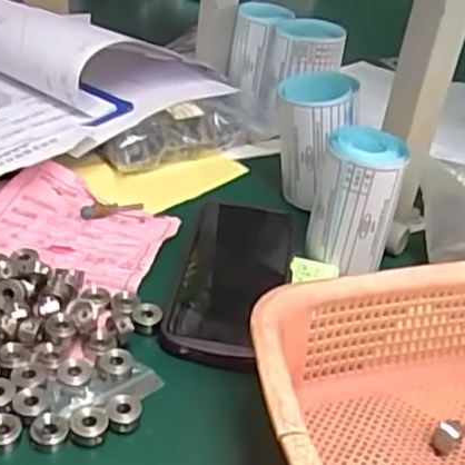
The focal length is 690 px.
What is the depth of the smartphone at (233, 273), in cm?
50.5
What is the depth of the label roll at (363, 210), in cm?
52.4
